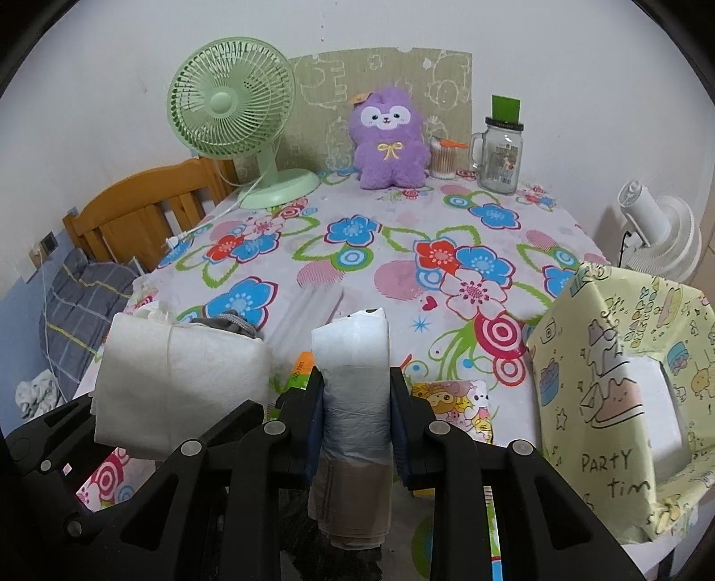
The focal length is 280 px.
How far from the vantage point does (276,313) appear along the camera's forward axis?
0.857ft

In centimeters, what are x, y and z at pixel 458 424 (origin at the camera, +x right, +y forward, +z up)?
(6.2, 14.6, -7.0)

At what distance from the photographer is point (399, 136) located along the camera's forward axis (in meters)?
0.405

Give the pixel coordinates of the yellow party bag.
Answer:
[626,393]

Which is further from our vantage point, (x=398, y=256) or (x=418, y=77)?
(x=418, y=77)

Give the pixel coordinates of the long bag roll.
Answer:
[353, 380]

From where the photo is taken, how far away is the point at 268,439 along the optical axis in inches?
2.79

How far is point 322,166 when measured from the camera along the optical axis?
1.874ft

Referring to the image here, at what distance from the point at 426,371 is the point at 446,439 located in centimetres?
13.4

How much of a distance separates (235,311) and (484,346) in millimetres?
240

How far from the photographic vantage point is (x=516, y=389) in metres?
0.178

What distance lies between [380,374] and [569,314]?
0.125 meters

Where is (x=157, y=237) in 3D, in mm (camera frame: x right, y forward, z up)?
(-634, 699, 223)

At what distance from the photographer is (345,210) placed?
0.408m

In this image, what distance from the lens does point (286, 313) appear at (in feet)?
0.855

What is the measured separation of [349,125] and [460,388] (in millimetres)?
491

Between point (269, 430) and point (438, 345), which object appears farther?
point (438, 345)

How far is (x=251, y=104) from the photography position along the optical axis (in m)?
0.297

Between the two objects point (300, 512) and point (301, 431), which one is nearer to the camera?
point (301, 431)
